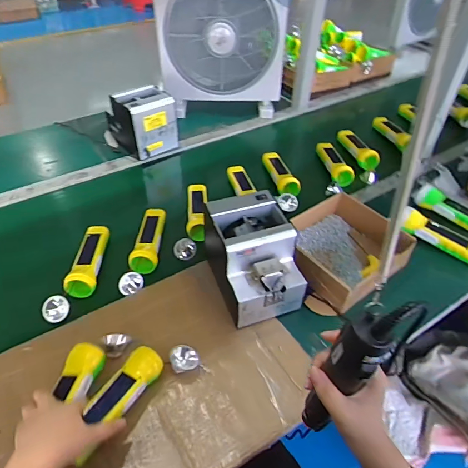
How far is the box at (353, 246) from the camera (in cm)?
74.4
